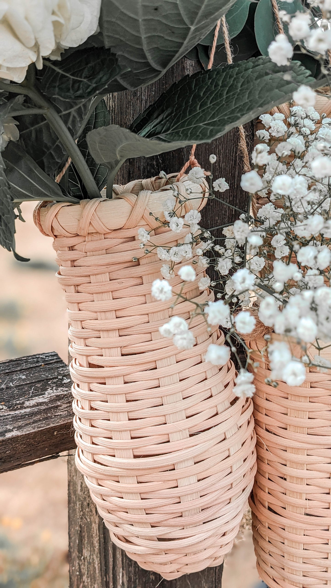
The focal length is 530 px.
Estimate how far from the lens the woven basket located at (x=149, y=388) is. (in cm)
34 cm

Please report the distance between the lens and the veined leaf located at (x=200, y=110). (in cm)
30 cm

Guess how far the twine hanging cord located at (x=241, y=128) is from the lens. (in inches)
14 in

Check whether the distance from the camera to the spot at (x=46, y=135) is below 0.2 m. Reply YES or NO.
NO

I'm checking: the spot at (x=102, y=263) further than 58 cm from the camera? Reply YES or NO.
NO

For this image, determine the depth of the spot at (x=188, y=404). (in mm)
340 mm

